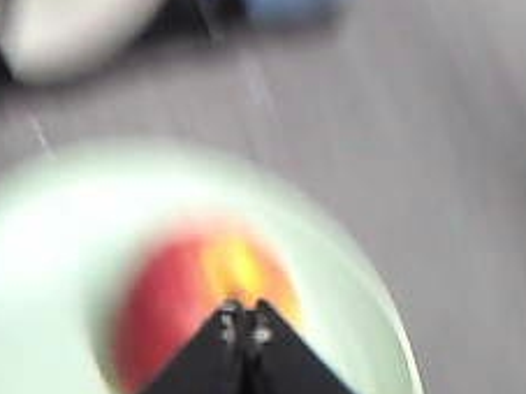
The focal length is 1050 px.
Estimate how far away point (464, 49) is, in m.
0.635
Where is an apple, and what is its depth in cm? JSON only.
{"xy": [205, 267], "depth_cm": 38.9}
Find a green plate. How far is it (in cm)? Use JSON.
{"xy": [28, 272], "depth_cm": 44.0}
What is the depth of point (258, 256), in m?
0.407
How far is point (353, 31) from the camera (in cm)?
61.9
